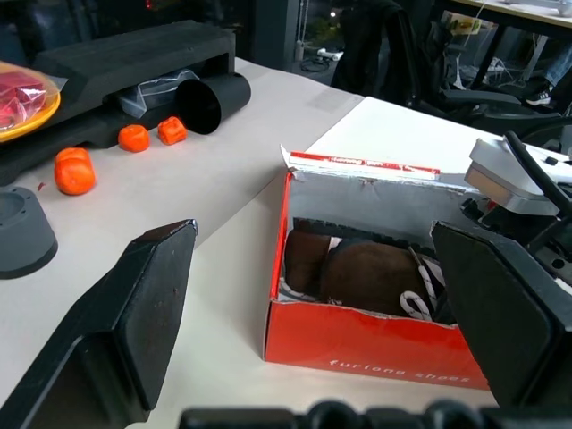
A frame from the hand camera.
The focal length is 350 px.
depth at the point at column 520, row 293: 0.066 metres
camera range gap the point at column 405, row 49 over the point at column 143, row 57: 0.612 metres
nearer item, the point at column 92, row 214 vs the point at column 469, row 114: The point at column 92, row 214
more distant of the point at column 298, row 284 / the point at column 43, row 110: The point at column 43, row 110
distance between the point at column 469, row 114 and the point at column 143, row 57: 0.941 metres
